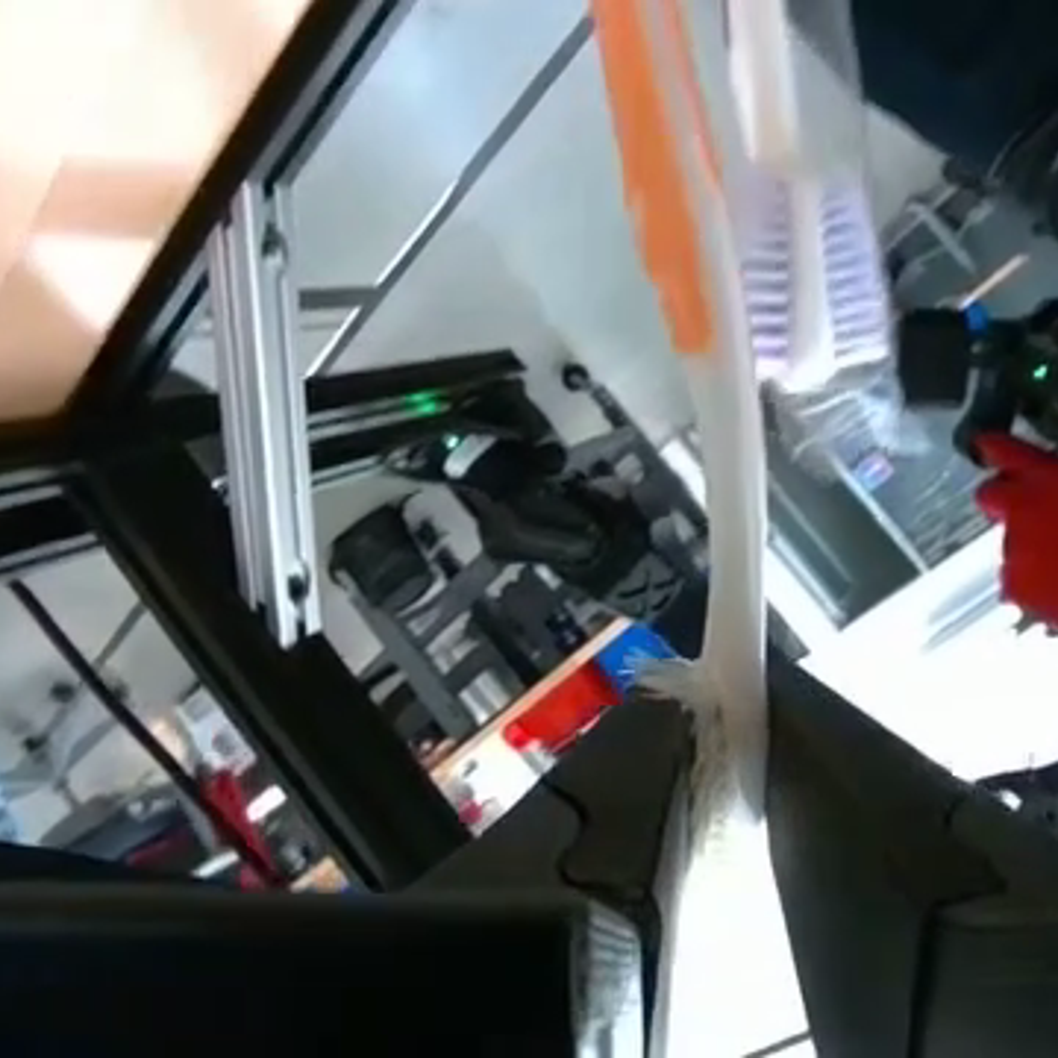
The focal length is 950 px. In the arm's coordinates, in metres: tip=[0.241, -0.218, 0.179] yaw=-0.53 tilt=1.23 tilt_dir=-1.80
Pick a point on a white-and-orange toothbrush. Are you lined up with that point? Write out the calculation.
White-and-orange toothbrush: pixel (695, 351)
Where the gripper would land, going straight down: above the picture
Offset right in the picture ≈ 0.021 m
Offset up in the picture ≈ 0.015 m (measured in the arm's xy plane; from this camera angle, the point appears below the landing spot)
Picture right, in the arm's axes = (cos(yaw), sin(yaw)) = (cos(-0.53), sin(-0.53)) = (0.863, -0.506)
Picture up, in the arm's axes = (-sin(yaw), cos(yaw)) = (0.506, 0.863)
Move = offset right × picture right + offset up × picture up = 0.021 × (0.863, -0.506) + 0.015 × (0.506, 0.863) = (0.026, 0.002) m
New position = tip + move = (0.241, -0.218) + (0.026, 0.002) = (0.267, -0.216) m
Length of the move = √(0.026² + 0.002²) = 0.026 m
Lined up (within 0.02 m)? 0.026 ≥ 0.02, so no
